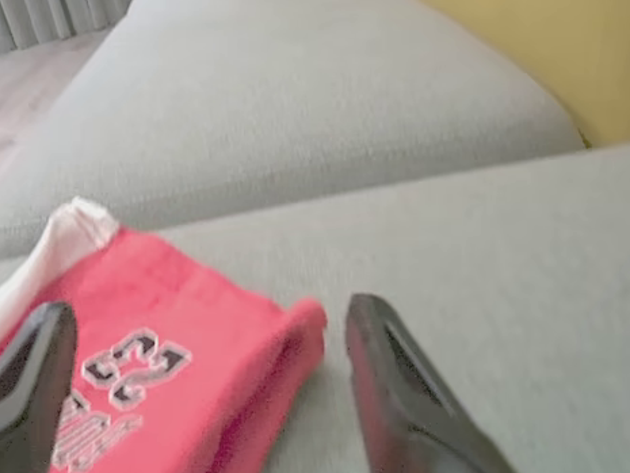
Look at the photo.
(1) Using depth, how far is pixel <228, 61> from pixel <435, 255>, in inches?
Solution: 20.4
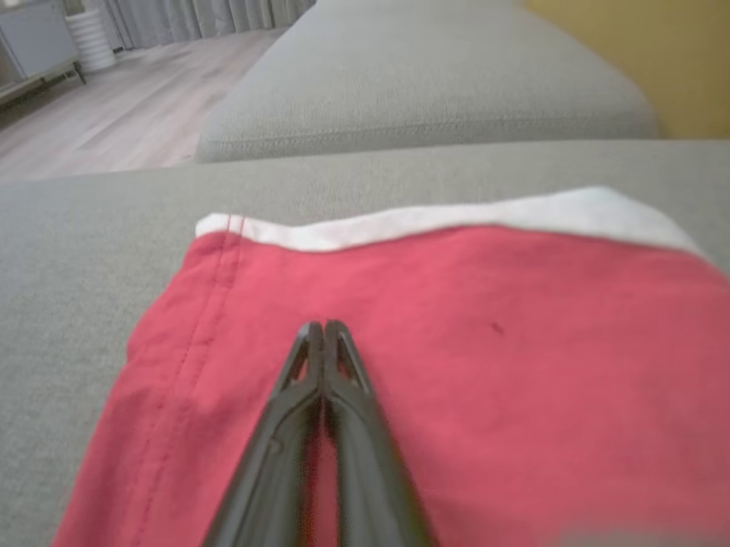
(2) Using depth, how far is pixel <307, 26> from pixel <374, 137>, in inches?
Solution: 20.3
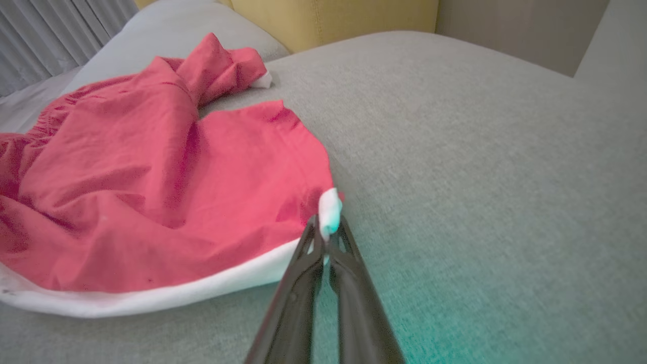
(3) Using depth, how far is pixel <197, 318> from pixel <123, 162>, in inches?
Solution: 4.8
